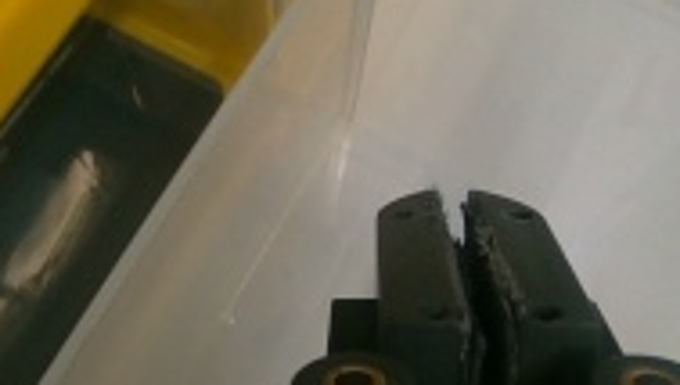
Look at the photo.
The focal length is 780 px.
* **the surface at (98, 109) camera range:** 0.189 m.
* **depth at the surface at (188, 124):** 0.189 m.
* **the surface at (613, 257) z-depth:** 0.208 m.
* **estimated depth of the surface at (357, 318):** 0.085 m.
